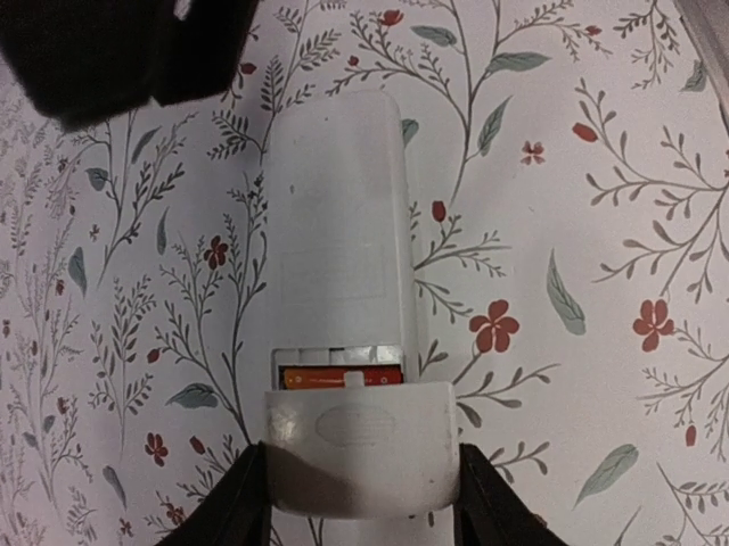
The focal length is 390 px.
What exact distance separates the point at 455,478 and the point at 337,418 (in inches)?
1.27

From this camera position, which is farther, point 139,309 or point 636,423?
point 139,309

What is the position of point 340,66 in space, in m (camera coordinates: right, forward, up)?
(-0.010, 0.169, 0.096)

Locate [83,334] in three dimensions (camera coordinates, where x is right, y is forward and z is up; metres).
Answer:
(-0.165, 0.189, -0.041)

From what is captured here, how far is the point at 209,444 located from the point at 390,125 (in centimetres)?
15.6

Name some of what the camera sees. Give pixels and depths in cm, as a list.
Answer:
- remote control (336, 228): 13.5 cm
- orange battery (337, 377): 12.8 cm
- white battery cover (362, 444): 8.4 cm

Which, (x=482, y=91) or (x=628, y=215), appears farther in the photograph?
(x=482, y=91)

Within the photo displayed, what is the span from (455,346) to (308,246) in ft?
0.209

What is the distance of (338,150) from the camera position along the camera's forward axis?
0.458 ft

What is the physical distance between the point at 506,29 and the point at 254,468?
197mm

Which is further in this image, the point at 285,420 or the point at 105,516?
the point at 105,516

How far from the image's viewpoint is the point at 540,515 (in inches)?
4.50

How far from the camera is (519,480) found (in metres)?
0.119

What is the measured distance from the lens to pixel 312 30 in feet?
0.587

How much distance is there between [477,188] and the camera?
0.467 ft

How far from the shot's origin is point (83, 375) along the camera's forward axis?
18.5 centimetres

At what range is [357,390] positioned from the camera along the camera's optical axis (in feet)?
0.290

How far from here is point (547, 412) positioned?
12.2 cm
